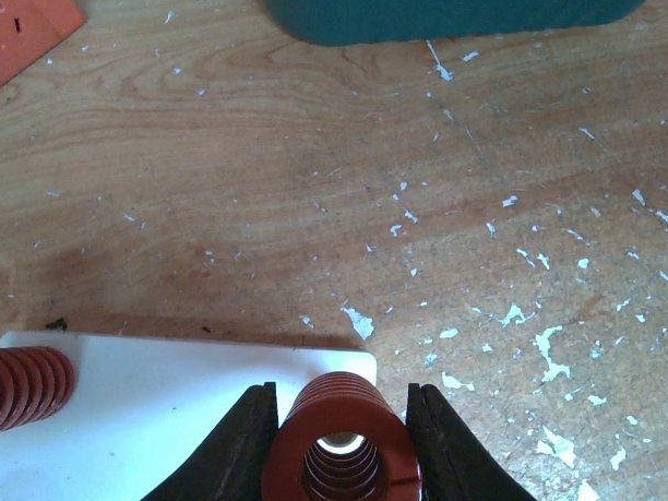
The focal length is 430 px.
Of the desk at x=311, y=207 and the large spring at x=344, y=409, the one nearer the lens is the large spring.
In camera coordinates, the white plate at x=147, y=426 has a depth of 6.9 inches.
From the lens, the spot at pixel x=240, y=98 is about 8.7 inches away.
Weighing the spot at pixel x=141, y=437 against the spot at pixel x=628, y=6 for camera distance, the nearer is the spot at pixel x=141, y=437.
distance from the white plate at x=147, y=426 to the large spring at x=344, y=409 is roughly 5.0 inches
